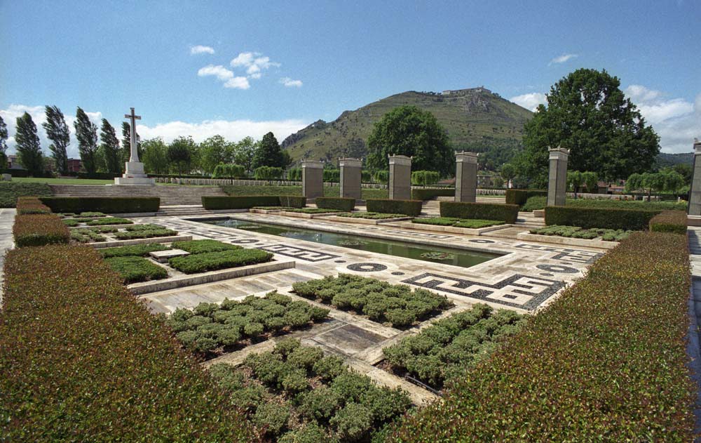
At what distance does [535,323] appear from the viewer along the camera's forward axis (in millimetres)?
3381

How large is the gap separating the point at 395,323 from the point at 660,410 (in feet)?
11.1

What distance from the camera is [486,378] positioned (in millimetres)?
2367

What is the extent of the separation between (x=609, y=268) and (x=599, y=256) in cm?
568

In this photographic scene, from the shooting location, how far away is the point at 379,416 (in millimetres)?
2939

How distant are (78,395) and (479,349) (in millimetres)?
3680

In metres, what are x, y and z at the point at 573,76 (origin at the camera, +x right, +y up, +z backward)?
(21.10, 13.65, -33.84)

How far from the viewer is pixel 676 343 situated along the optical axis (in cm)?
279

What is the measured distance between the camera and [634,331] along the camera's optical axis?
9.92 feet

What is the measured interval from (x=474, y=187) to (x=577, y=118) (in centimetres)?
1648

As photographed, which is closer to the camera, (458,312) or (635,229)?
(458,312)

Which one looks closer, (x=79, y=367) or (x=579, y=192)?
(x=79, y=367)

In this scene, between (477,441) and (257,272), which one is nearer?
(477,441)

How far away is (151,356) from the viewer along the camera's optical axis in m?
2.62

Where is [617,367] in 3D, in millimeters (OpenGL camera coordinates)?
(1815, -992, -2438)

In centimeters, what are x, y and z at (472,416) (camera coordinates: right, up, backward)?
(67, -107, -196)

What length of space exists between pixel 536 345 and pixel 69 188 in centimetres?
3509

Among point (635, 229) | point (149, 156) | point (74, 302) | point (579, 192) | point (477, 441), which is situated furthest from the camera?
point (149, 156)

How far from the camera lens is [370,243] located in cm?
1330

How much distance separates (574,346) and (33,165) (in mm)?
64597

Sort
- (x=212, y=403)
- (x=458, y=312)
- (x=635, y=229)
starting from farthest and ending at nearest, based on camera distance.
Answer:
(x=635, y=229), (x=458, y=312), (x=212, y=403)

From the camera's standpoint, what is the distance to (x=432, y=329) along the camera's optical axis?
185 inches

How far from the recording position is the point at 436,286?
720cm
